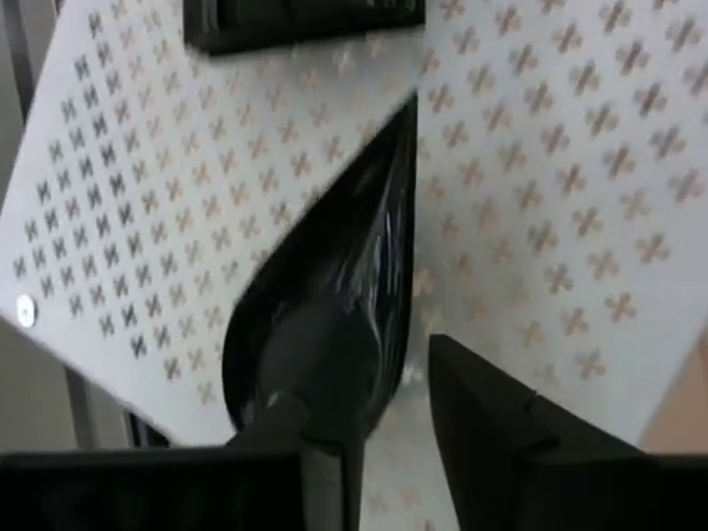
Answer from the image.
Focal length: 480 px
### Which is farther away in this picture, the surface at 601,62 or the surface at 155,362?
the surface at 155,362

### Which is further off, the black leaf-shaped dish at 332,295 or the surface at 117,303?
the surface at 117,303

### For the surface at 219,106 and the surface at 632,297, which is farther from the camera?
the surface at 219,106

